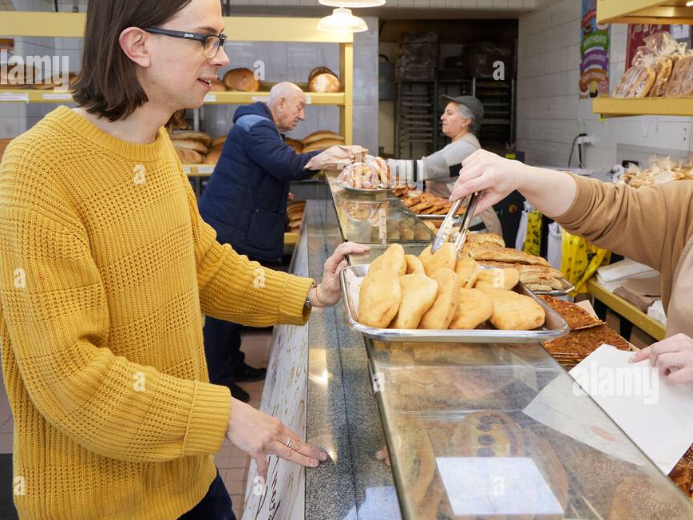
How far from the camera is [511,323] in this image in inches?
49.9

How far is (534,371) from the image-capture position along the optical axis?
1188 millimetres

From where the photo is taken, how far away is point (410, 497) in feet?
2.78

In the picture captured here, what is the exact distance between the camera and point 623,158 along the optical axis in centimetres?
622

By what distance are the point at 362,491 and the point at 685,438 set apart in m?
0.59

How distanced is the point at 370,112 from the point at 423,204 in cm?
550

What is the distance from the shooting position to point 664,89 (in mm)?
3119

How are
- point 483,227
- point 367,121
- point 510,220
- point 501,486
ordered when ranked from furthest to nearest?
point 367,121, point 510,220, point 483,227, point 501,486

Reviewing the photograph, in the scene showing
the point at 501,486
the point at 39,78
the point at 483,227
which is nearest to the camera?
the point at 501,486

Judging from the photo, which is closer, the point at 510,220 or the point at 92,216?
the point at 92,216

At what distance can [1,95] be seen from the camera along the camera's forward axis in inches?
206

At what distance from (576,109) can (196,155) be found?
4217mm

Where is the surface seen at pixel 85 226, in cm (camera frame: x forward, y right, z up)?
(129, -49, 7)

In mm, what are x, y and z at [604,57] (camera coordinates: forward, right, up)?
(6391, 2587, 2028)

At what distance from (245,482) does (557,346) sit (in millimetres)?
1788

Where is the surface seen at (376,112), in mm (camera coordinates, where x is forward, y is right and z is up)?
(8977, 415, 2031)

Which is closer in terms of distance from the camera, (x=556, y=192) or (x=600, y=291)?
(x=556, y=192)

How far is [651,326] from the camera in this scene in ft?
9.54

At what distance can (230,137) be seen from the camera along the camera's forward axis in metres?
4.19

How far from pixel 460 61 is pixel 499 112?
1141 mm

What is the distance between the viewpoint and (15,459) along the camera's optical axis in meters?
1.47

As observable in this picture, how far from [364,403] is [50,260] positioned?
30.5 inches

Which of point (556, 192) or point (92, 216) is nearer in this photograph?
point (92, 216)
